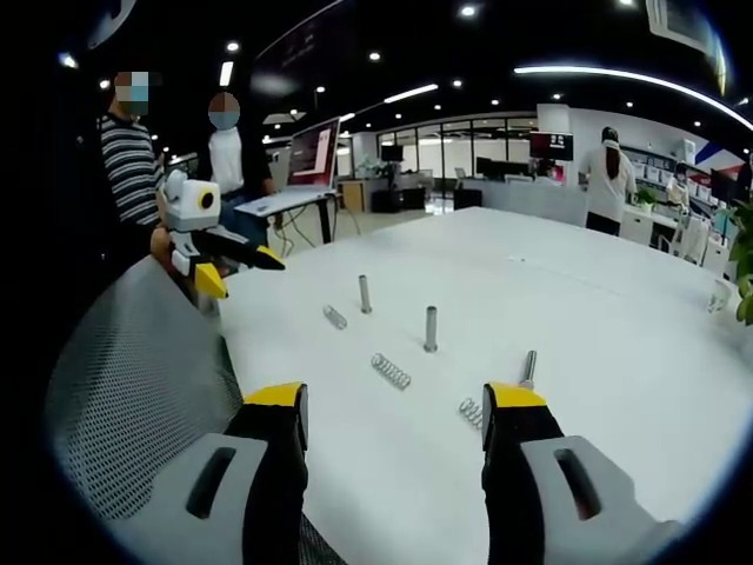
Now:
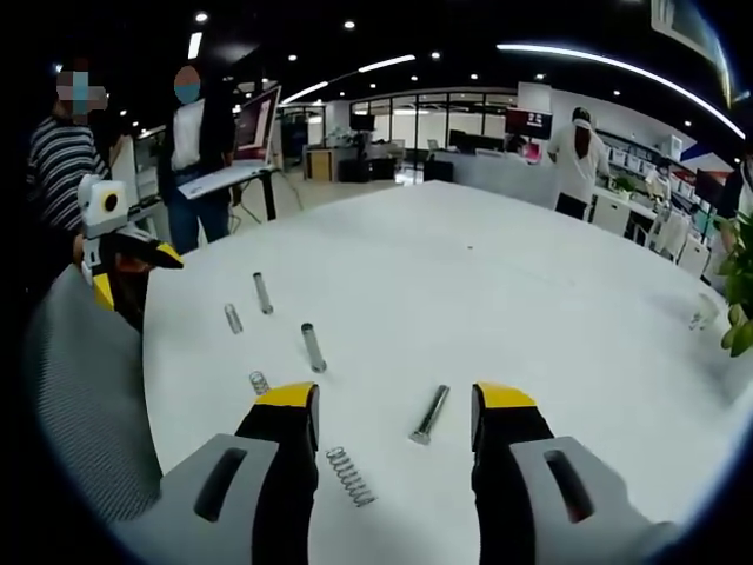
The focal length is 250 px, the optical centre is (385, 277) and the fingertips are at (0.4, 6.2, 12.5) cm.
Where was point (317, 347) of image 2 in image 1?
[434, 329]
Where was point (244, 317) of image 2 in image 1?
[346, 315]
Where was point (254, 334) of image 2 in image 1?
[359, 329]
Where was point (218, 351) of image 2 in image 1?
[324, 343]
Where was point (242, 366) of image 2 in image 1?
[357, 353]
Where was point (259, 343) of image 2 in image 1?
[366, 335]
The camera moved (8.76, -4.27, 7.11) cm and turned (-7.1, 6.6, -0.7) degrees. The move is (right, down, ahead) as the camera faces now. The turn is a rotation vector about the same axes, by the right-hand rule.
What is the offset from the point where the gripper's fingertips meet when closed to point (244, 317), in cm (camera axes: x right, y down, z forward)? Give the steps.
Match in image 1: (346, 315)
Lens distortion: too large to triangulate
Depth ≈ 30.4 cm
Right of the camera ≈ -19.7 cm
Down from the camera ≈ 5.5 cm
Offset = (right, down, depth) - fingertips = (-19.7, 5.5, 30.4) - (0.4, 6.2, 12.5) = (-20.1, -0.7, 17.9) cm
If I closed now, would that point be between the fingertips? no
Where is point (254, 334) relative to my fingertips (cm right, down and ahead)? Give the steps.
Match in image 1: (359, 329)
Lens distortion: too large to triangulate
Depth ≈ 27.7 cm
Right of the camera ≈ -16.5 cm
Down from the camera ≈ 7.2 cm
Offset = (right, down, depth) - fingertips = (-16.5, 7.2, 27.7) - (0.4, 6.2, 12.5) = (-16.9, 1.0, 15.2) cm
If I closed now, would that point be between the fingertips? no
